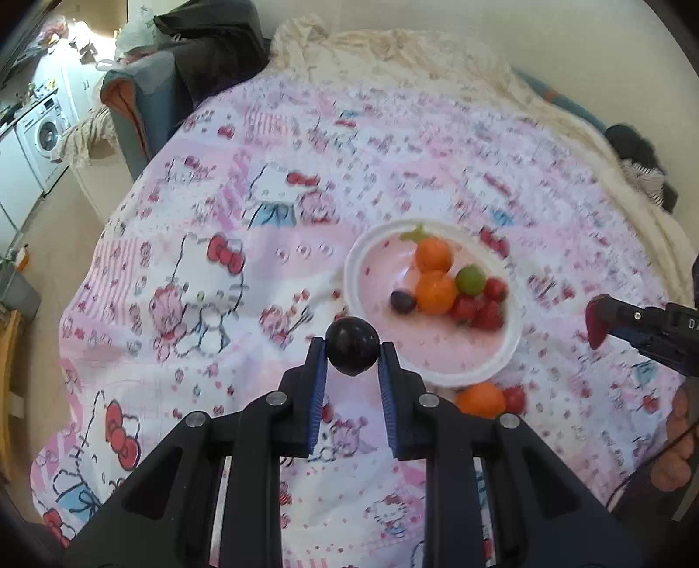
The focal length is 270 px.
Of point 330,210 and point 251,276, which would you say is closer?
point 251,276

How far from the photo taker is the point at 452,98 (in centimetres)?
73.8

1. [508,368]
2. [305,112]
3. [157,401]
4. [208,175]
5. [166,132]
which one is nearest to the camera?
[157,401]

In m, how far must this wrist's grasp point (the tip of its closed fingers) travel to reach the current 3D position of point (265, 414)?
0.07

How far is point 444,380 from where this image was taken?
205 mm

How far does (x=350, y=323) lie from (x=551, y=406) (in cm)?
26.1

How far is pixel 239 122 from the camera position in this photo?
35.9cm

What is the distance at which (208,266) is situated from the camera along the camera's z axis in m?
0.23

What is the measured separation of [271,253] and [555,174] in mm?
688

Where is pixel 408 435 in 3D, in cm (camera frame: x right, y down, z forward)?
(1.7, 4.5, 6.9)

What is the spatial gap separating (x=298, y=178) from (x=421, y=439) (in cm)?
34.0

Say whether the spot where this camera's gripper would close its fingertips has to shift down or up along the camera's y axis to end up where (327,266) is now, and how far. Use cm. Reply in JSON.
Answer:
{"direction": "up", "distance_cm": 4.9}

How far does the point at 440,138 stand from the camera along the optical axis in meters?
0.47

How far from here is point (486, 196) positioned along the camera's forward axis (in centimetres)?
37.6

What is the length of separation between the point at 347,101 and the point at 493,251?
1.620ft

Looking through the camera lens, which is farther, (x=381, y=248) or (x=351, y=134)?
(x=351, y=134)

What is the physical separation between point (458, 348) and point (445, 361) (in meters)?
0.02

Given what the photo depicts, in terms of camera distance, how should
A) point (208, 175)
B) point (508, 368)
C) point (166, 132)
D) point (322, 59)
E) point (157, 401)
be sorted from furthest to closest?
point (322, 59) > point (166, 132) > point (208, 175) > point (508, 368) > point (157, 401)

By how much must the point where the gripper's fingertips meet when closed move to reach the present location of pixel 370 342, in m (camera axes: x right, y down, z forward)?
(0.009, -0.008, -0.016)

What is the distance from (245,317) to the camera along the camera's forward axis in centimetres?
23.4

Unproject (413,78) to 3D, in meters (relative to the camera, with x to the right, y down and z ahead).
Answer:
(0.247, -0.799, 0.824)

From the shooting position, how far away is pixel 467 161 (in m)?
0.43

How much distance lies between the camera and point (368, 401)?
203 millimetres

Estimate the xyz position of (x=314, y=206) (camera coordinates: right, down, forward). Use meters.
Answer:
(-0.042, -0.085, 0.298)

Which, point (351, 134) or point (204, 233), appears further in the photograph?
point (351, 134)

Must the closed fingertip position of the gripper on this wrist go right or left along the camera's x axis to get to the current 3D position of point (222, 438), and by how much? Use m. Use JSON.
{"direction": "left", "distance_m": 0.038}

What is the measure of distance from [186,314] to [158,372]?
0.06m
